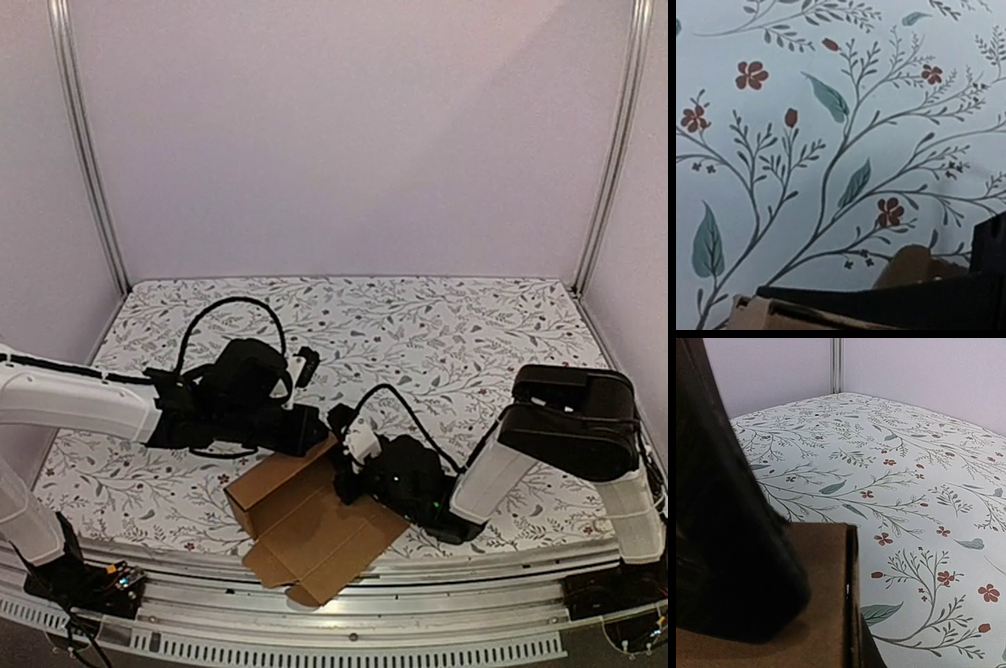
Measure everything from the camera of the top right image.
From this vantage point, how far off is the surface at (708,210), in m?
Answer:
0.18
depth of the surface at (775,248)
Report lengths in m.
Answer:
0.19
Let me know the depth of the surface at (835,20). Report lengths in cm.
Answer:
23
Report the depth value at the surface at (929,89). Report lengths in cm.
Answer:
24
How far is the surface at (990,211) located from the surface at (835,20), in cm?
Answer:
14
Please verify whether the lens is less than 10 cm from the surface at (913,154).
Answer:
no
